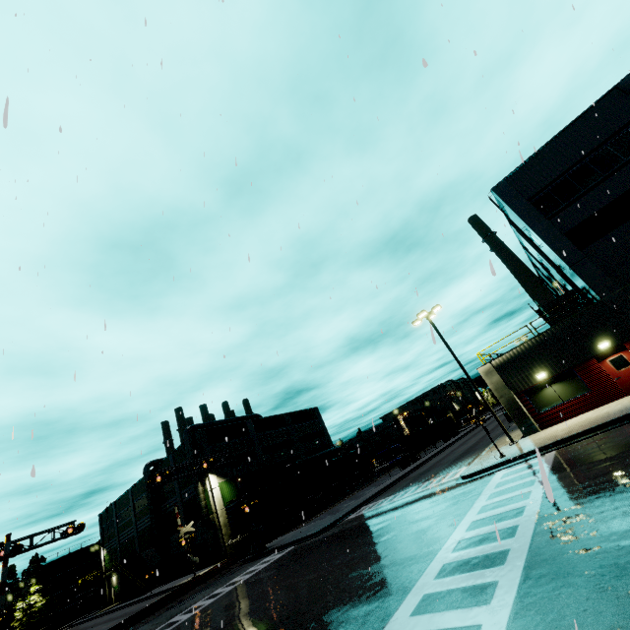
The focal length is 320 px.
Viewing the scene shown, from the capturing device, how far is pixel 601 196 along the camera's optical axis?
18.8m

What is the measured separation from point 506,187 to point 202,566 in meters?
51.1

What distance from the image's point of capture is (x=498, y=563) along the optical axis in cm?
712

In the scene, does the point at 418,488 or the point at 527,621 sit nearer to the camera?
the point at 527,621

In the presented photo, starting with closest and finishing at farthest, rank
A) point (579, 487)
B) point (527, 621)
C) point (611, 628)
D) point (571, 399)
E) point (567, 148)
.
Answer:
point (611, 628) → point (527, 621) → point (579, 487) → point (571, 399) → point (567, 148)

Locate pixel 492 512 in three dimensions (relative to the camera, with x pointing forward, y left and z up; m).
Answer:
(10.50, -5.92, -6.58)

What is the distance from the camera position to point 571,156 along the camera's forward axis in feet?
65.3

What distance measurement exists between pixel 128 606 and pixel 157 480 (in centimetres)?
2964

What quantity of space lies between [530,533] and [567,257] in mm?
17820

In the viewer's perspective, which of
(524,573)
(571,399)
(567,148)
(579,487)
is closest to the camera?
(524,573)

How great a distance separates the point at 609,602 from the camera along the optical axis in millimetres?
4562

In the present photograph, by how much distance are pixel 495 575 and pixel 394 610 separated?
246 centimetres

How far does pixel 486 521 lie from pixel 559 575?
187 inches

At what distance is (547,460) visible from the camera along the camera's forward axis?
531 inches

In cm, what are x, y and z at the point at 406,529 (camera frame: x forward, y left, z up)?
(1357, -392, -922)

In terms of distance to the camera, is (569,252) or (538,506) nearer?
(538,506)

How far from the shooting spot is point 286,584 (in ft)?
46.2

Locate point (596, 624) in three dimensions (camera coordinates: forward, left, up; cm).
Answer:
(432, -385, -424)

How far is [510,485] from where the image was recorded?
12.5 m

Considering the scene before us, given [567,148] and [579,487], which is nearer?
[579,487]

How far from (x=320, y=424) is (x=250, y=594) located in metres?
44.0

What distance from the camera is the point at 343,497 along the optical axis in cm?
4044

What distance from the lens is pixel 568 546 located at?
6.44 metres
